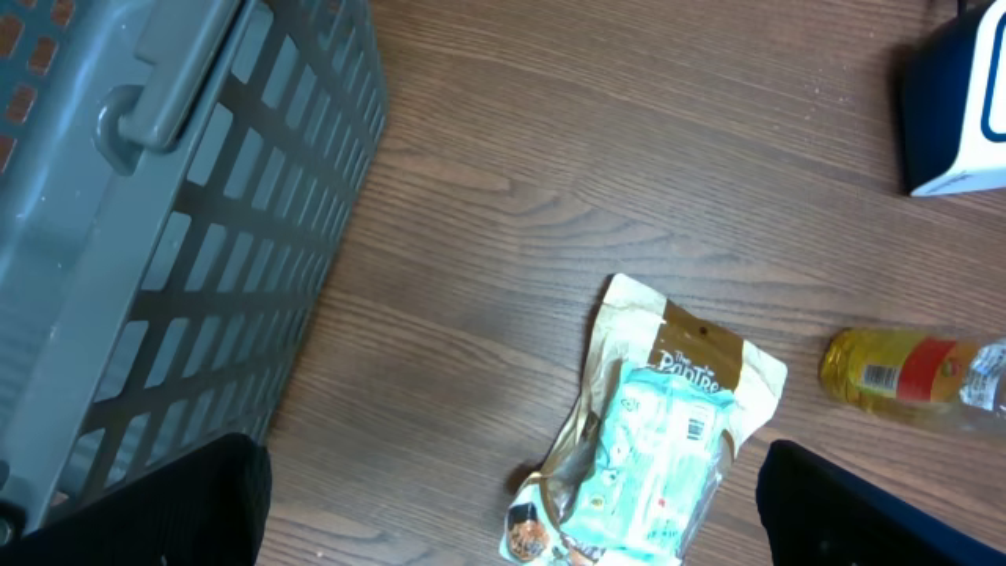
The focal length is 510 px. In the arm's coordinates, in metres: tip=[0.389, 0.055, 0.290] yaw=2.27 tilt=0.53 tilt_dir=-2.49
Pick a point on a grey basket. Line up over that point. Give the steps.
Grey basket: at (194, 118)
Where the gripper would land: (491, 356)
Gap right in the picture ≈ -0.084 m
Gap up in the picture ≈ 0.081 m
Picture right, in the arm's axes = (cos(yaw), sin(yaw)) = (cos(2.27), sin(2.27)) = (-0.644, 0.765)
Picture up, in the arm's axes = (-sin(yaw), cos(yaw)) = (-0.765, -0.644)
Move = gap right × picture right + gap up × picture up = -0.084 × (-0.644, 0.765) + 0.081 × (-0.765, -0.644) = (-0.008, -0.116) m
New position = tip + move = (0.389, 0.055) + (-0.008, -0.116) = (0.381, -0.061) m
Distance to move = √((-0.008)² + (-0.116)²) = 0.116 m
Lined up already (within 0.02 m)? 0.116 ≥ 0.02, so no
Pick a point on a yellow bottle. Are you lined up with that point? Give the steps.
Yellow bottle: at (920, 378)
Where the gripper would land: (491, 356)
Gap right in the picture ≈ 0.264 m
Gap up in the picture ≈ -0.004 m
Picture right, in the arm's axes = (cos(yaw), sin(yaw)) = (cos(2.27), sin(2.27)) = (-0.644, 0.765)
Picture up, in the arm's axes = (-sin(yaw), cos(yaw)) = (-0.765, -0.644)
Move = gap right × picture right + gap up × picture up = 0.264 × (-0.644, 0.765) + (-0.004) × (-0.765, -0.644) = (-0.167, 0.205) m
New position = tip + move = (0.389, 0.055) + (-0.167, 0.205) = (0.222, 0.260) m
Distance to move = √((-0.167)² + 0.205²) = 0.264 m
Lined up (within 0.02 m)? 0.264 ≥ 0.02, so no
